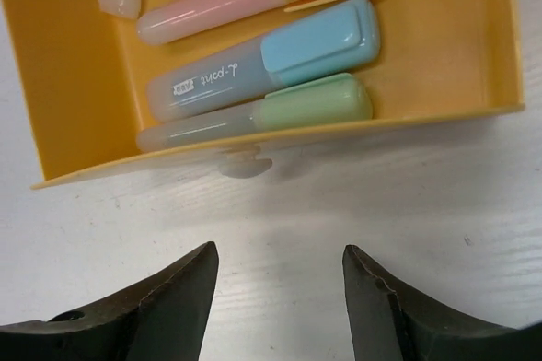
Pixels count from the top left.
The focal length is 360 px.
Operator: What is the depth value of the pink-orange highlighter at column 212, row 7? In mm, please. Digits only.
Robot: 154
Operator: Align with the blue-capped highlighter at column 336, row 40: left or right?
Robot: right
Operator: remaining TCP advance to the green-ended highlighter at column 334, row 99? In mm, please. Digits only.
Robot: 38
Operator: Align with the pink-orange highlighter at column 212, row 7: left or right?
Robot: left
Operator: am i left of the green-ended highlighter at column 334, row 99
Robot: Yes.
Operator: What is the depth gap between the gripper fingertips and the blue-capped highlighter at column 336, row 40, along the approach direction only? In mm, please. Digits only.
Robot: 51
